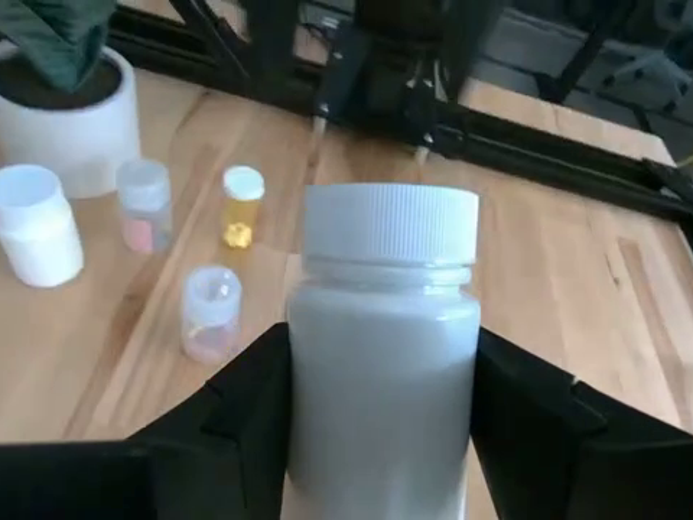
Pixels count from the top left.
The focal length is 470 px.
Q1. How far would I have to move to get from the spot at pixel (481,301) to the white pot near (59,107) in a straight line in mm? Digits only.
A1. 332

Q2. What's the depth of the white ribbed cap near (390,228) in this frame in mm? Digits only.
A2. 84

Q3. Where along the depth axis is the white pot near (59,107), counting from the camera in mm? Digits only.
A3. 297

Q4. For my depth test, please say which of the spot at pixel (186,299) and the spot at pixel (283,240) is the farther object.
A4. spot at pixel (283,240)

